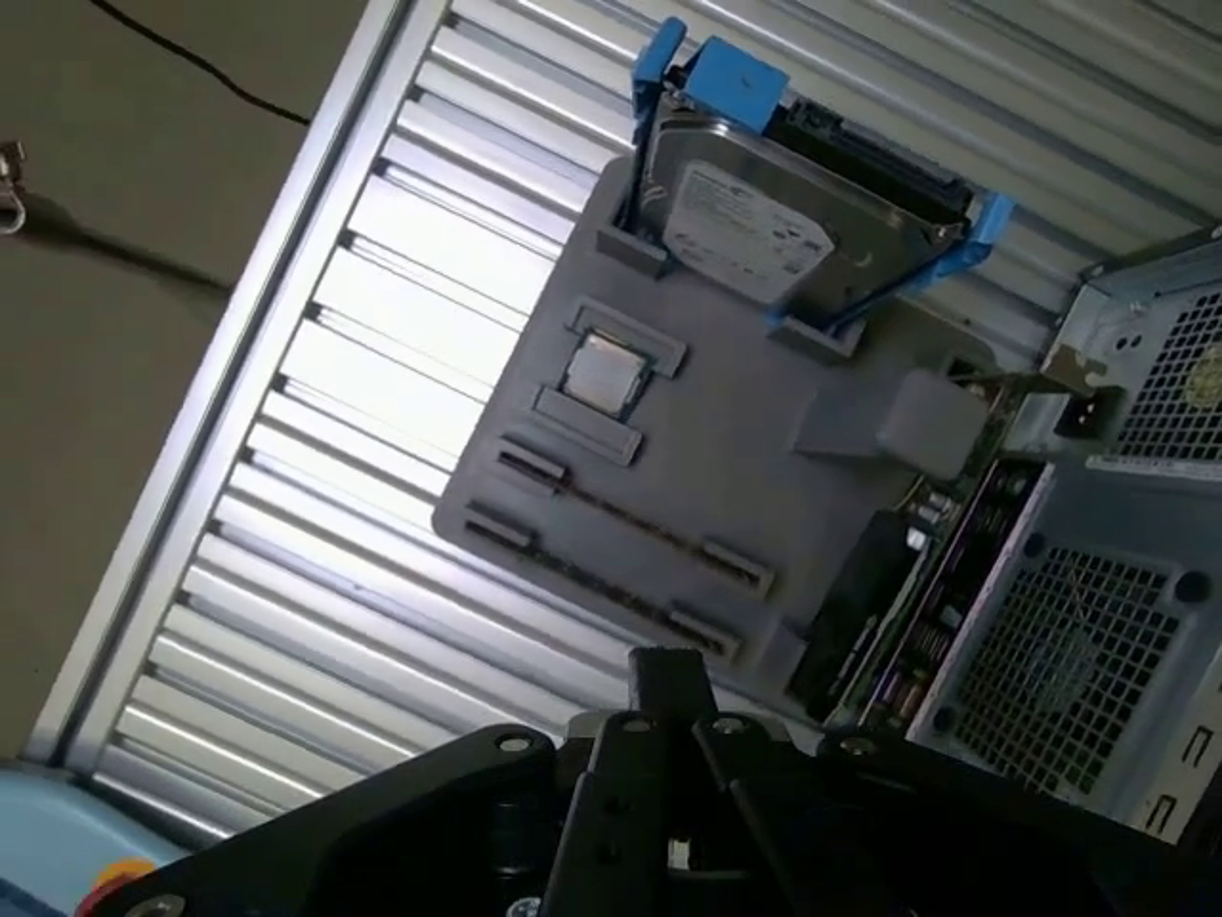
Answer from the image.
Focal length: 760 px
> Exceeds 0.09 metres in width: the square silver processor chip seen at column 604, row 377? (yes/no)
no
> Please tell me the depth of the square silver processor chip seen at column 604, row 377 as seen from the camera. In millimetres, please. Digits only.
359
